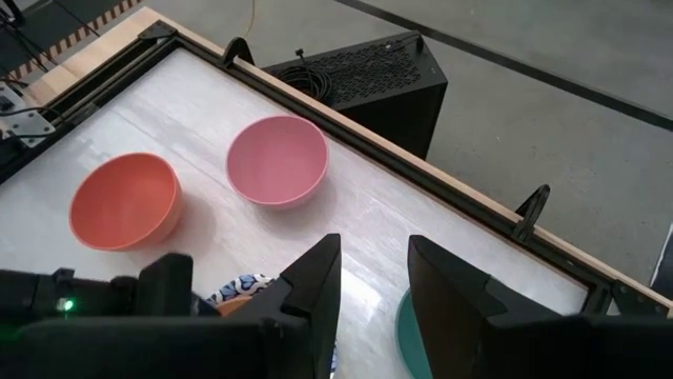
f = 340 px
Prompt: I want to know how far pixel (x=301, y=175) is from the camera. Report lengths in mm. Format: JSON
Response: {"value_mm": 541}

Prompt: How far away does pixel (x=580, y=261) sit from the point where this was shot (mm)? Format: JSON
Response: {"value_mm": 432}

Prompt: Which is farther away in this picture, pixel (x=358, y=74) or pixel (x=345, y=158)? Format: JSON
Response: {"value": "pixel (x=358, y=74)"}

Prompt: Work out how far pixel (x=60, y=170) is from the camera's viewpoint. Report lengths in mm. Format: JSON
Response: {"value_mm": 605}

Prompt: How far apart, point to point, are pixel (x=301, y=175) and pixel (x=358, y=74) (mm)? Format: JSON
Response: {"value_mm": 600}

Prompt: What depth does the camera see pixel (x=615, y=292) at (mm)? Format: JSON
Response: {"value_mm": 398}

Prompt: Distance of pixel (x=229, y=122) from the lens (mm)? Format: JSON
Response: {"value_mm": 622}

